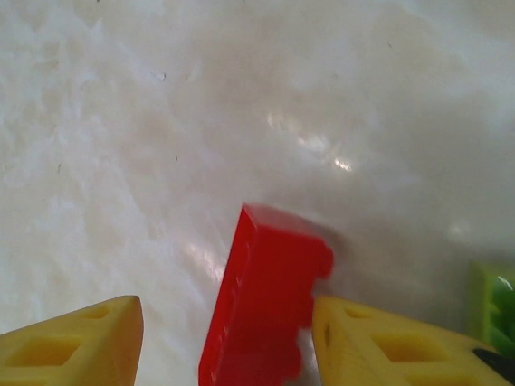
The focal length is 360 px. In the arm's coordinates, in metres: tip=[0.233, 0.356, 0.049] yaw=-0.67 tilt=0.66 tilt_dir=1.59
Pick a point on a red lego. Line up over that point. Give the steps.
Red lego: pixel (266, 302)
Going straight down, the gripper lands at: (230, 311)
Error right in the picture ≈ 0.008 m
Error up in the picture ≈ 0.003 m
Picture right, in the arm's axes = (cos(yaw), sin(yaw)) = (cos(-0.67), sin(-0.67)) = (0.784, -0.621)
Picture up, in the arm's axes = (-sin(yaw), cos(yaw)) = (0.621, 0.784)
Move = error right × picture right + error up × picture up = 0.008 × (0.784, -0.621) + 0.003 × (0.621, 0.784) = (0.008, -0.003) m
Target = tip + move = (0.233, 0.356) + (0.008, -0.003) = (0.241, 0.353) m
Length of the move = √(0.008² + (-0.003)²) = 0.009 m
Lined up to begin with (within 0.02 m)? 0.009 < 0.02, so yes
